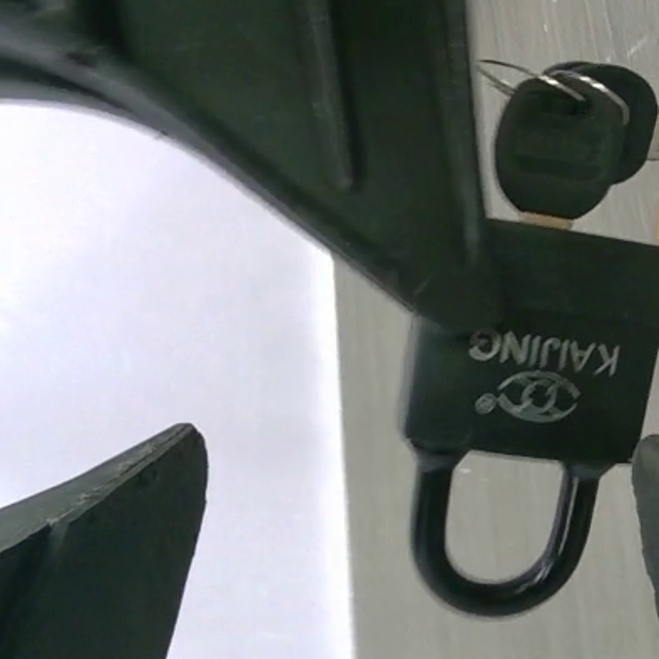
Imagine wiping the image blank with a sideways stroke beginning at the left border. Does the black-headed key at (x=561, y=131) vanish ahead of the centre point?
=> No.
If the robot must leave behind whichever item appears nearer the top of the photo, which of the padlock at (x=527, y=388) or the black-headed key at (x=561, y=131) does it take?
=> The padlock.
